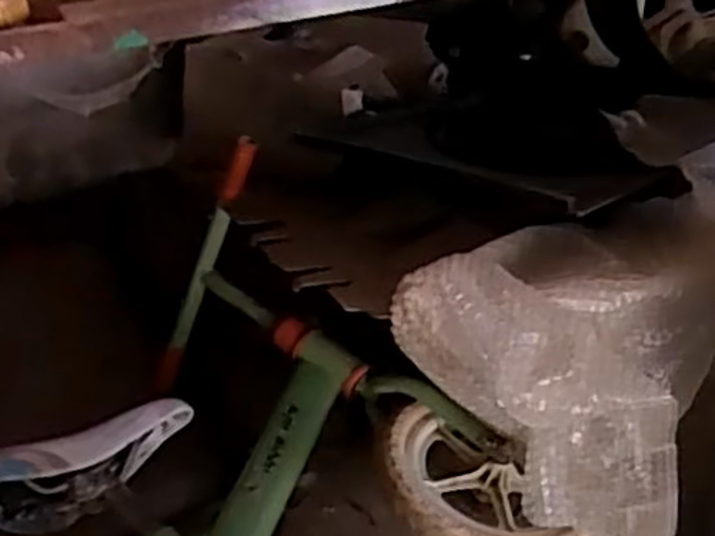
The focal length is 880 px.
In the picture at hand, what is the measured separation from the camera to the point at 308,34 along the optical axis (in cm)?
138.8

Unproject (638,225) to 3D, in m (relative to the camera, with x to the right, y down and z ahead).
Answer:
(0.312, -0.047, 0.944)

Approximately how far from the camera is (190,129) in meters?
1.383

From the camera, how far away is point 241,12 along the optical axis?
0.720 metres

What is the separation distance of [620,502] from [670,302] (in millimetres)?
206

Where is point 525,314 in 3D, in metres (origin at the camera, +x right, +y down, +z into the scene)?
(0.146, 0.040, 0.747)

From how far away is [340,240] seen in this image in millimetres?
1010

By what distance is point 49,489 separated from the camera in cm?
96.8

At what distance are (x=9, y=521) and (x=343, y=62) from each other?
26.63 inches

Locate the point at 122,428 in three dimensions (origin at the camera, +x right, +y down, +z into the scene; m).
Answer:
(-0.236, 0.169, 0.979)

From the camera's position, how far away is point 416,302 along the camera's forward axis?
0.767 meters

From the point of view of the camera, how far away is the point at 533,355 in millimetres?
733

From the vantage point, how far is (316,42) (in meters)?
1.371

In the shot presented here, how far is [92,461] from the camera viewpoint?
0.970m
